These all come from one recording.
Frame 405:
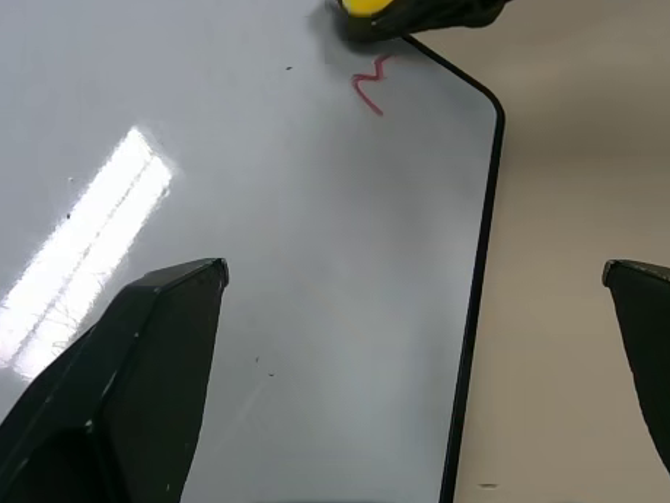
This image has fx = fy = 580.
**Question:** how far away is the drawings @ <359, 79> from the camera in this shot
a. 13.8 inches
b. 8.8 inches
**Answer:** b

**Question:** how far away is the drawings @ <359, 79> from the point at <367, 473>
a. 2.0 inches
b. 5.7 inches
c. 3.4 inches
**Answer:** b

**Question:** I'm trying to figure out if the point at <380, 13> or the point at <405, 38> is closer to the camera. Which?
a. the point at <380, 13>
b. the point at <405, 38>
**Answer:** a

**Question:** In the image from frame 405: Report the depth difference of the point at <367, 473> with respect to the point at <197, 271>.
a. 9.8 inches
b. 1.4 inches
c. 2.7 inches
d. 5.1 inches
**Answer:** c

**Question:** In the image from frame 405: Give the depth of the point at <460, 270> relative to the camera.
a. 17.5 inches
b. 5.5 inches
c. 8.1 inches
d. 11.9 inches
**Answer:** c

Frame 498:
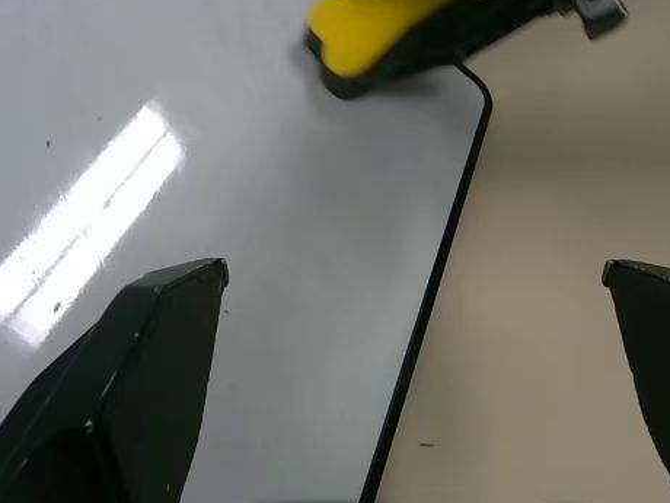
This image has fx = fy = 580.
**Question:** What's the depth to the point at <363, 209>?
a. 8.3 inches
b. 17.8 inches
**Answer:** a

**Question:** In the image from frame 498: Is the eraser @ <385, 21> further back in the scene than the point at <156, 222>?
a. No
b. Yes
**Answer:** b

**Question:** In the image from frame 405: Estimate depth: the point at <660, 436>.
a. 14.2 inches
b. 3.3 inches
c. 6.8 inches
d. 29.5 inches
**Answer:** b

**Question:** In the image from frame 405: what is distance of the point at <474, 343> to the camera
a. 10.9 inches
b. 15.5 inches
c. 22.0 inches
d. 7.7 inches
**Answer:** d

